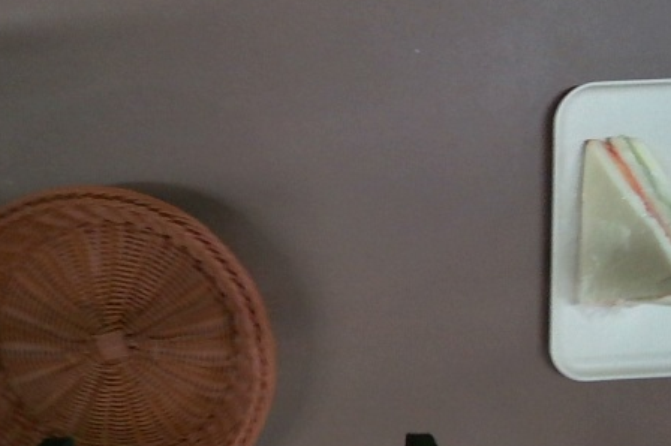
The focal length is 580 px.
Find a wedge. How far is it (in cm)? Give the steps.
Position in the image: (641, 228)
Opposite edges: (650, 154), (650, 301)
Size in pixels = 301 - 154 = 147 px
Actual size ~ 12.8 cm
Depth = focal length * actual size / size in pixels = 580 * 12.8 / 147 = 50.5 cm
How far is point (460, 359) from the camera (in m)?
0.531
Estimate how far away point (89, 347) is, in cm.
51.9
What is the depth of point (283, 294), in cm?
52.2
